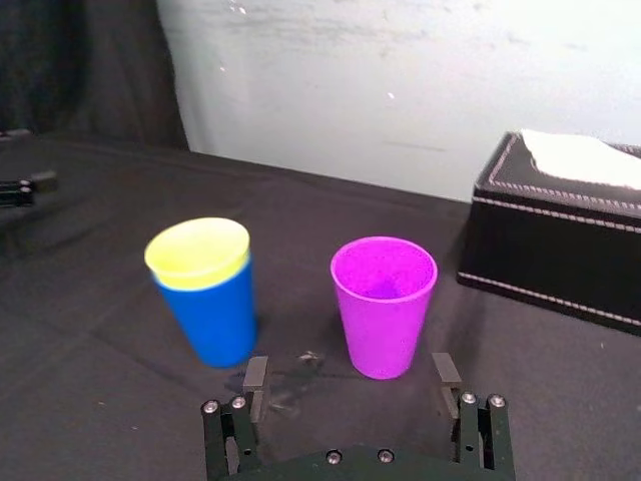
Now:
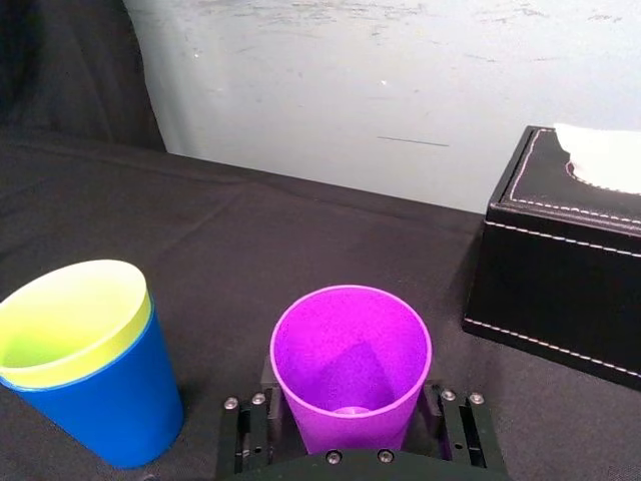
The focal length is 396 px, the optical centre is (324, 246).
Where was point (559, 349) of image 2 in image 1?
[526, 291]
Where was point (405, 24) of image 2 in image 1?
[409, 47]
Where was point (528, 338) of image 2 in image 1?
[504, 284]
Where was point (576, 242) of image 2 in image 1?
[534, 211]
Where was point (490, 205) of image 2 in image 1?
[476, 187]
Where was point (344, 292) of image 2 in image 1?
[378, 238]
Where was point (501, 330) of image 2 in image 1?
[485, 280]
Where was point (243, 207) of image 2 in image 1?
[278, 198]
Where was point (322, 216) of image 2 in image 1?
[344, 204]
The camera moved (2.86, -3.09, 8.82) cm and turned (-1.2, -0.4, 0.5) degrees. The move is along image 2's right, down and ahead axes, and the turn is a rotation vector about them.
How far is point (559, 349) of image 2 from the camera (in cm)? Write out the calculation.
Same point in image 1: (526, 291)
Lens distortion: small
Without the rotation = (526, 291) rotated by (1.2, 0.4, -0.5) degrees = (529, 281)
Shift in y = 281 - 349 = -68 px
Pixels from centre = 281 - 246 = 35 px
Depth = (focal length * move down - pixels from centre * move ahead) / shift = (396 * (-3.09) - 35 * 8.82) / (-68) = (-1223.64 - 308.7) / (-68) = -1532.34 / (-68) = 22.5 cm
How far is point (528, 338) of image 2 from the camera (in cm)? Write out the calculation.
Same point in image 1: (504, 284)
Lens distortion: small
Without the rotation = (504, 284) rotated by (1.2, 0.4, -0.5) degrees = (507, 274)
Shift in y = 274 - 338 = -64 px
Pixels from centre = 274 - 246 = 28 px
Depth = (focal length * move down - pixels from centre * move ahead) / shift = (396 * (-3.09) - 28 * 8.82) / (-64) = (-1223.64 - 246.96) / (-64) = -1470.6 / (-64) = 23.0 cm
